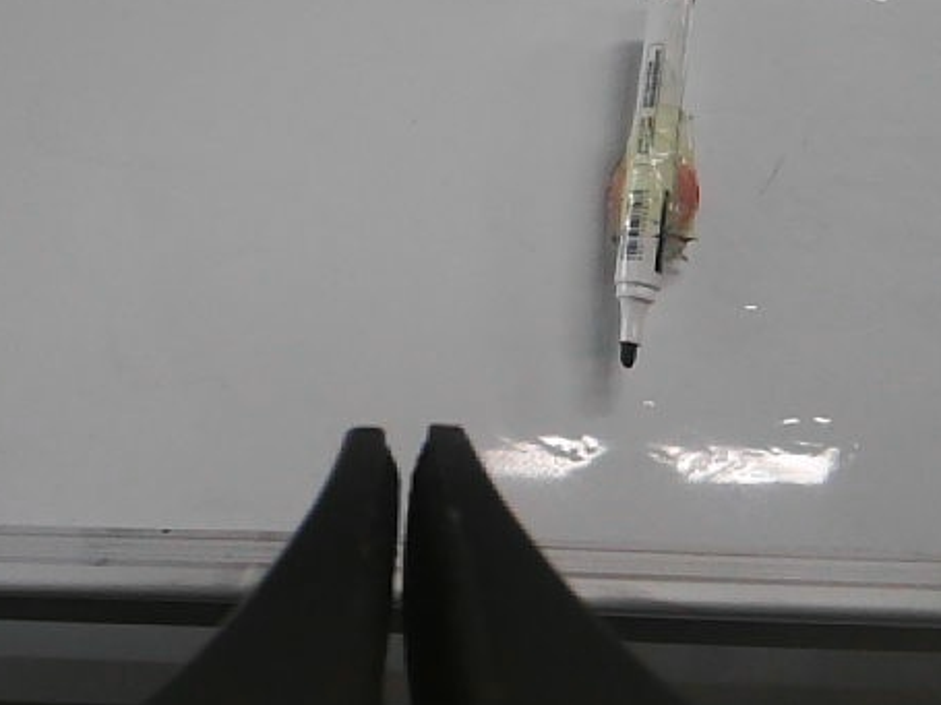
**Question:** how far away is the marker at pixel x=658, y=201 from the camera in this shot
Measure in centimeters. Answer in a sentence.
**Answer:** That's 33.5 cm.

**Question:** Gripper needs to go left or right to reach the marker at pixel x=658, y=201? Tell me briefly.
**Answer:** right

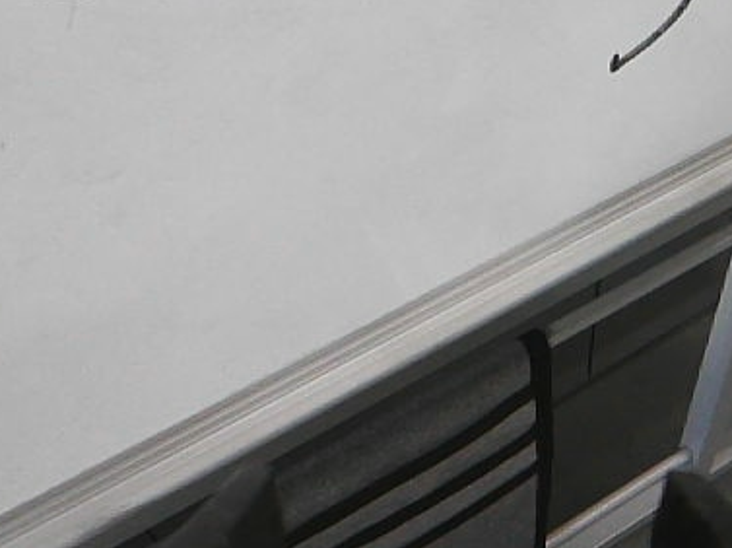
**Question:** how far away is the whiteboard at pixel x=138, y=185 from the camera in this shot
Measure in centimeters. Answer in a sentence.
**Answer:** That's 27.5 cm.

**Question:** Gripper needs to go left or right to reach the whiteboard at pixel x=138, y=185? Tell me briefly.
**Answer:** left

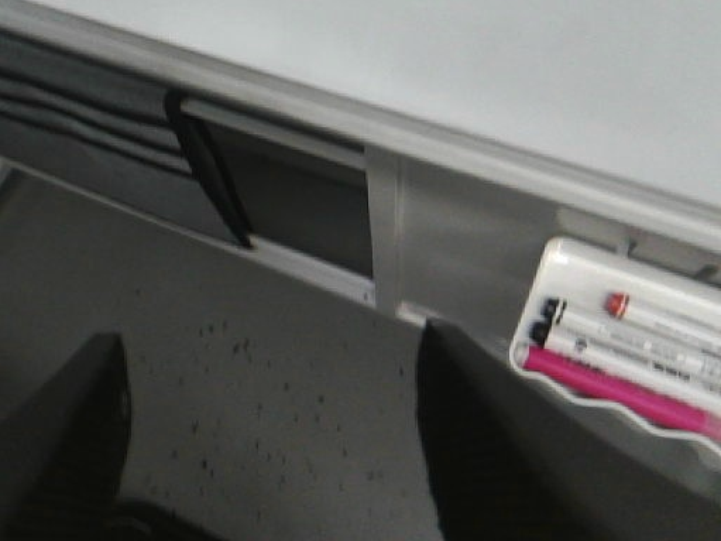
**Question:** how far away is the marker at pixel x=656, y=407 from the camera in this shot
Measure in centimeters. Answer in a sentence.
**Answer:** That's 36.7 cm.

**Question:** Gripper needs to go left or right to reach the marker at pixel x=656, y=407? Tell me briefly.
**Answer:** right

